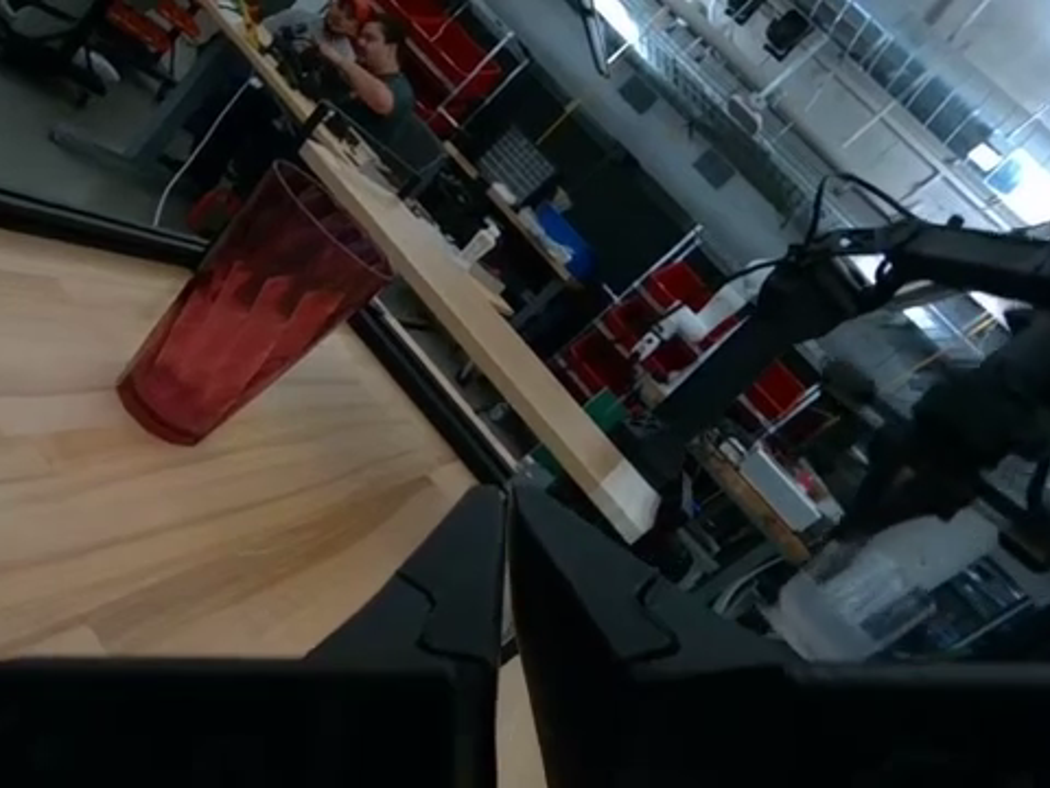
Q1. With sorted(objs, key=lambda o: -o.x), would the red tumbler appear after or before a detection at the image's centre column?
A1. after

Q2. Which way, right or left, should you tell someone standing behind the camera and facing the same way to turn so the red tumbler is straight ahead?
A2. left

